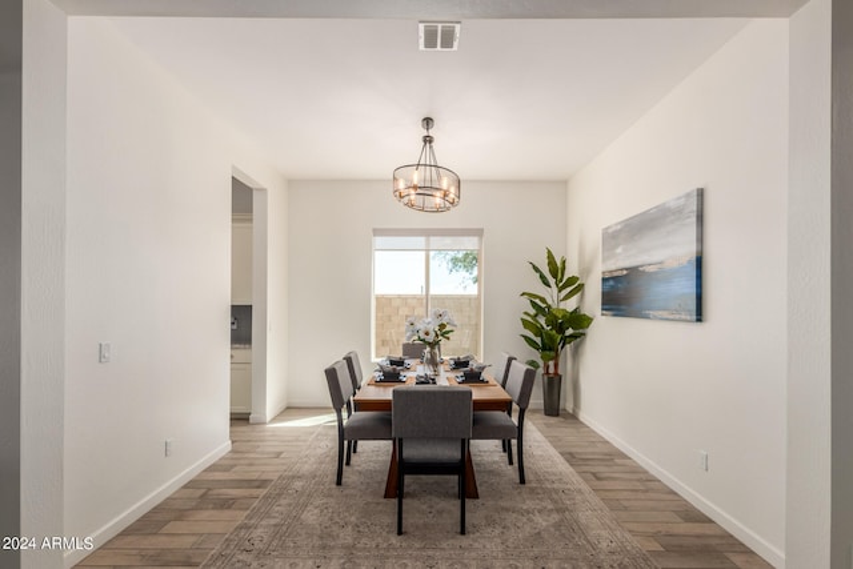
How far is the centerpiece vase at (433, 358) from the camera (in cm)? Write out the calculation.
Opposite edges: (431, 344), (434, 377)
True size ≈ 25.2 cm
Size in the image = √((434 - 431)² + (377 - 344)²) = 33 px
Focal length ≈ 480 px
Distance from the camera = focal length · true size / size in the image = 480 · 25.2 / 33 = 366.5 cm
